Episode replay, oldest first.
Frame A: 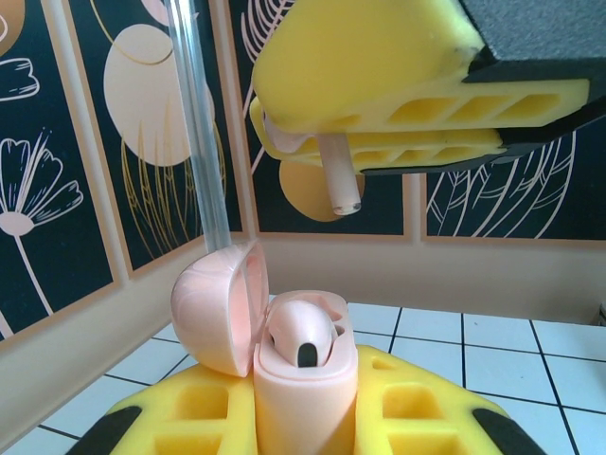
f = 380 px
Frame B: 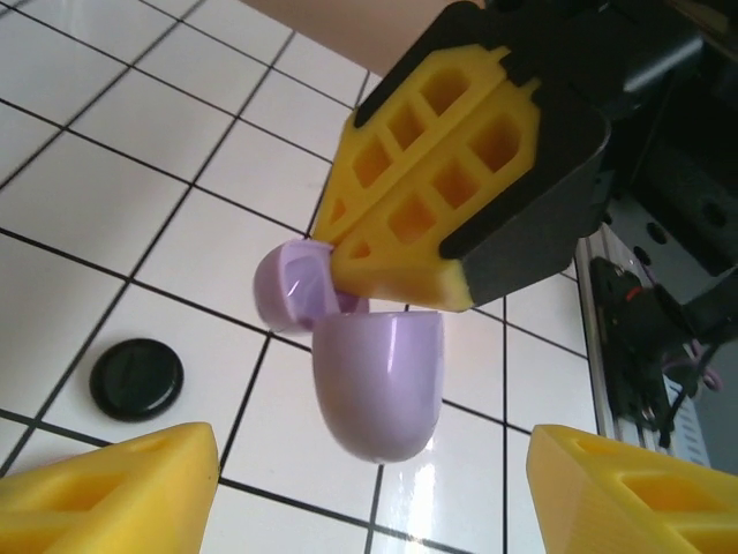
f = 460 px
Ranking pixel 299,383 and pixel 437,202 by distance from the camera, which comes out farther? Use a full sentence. For pixel 299,383 versus pixel 437,202, the deeper object is pixel 299,383.
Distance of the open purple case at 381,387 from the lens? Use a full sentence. The z-distance from the camera to the open purple case at 381,387 is 3.2 inches.
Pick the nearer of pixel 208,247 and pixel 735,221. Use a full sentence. Of pixel 208,247 and pixel 735,221, the lower depth value goes to pixel 735,221.
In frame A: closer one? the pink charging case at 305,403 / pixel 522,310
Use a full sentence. From the camera's viewpoint, the closer of the pink charging case at 305,403 and pixel 522,310 is the pink charging case at 305,403.
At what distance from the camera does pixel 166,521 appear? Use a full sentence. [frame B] Looking through the camera, pixel 166,521 is about 2.8 inches away.
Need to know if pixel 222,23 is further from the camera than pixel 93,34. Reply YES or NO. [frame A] YES
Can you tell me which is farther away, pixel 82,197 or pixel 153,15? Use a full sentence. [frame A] Ranking pixel 82,197 and pixel 153,15 by depth, the farther comes out as pixel 153,15.
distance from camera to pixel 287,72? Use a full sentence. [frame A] The depth of pixel 287,72 is 2.7 inches.
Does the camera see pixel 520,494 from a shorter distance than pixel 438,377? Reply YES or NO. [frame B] NO
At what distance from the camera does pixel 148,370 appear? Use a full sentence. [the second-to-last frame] Pixel 148,370 sits 22.0 inches from the camera.
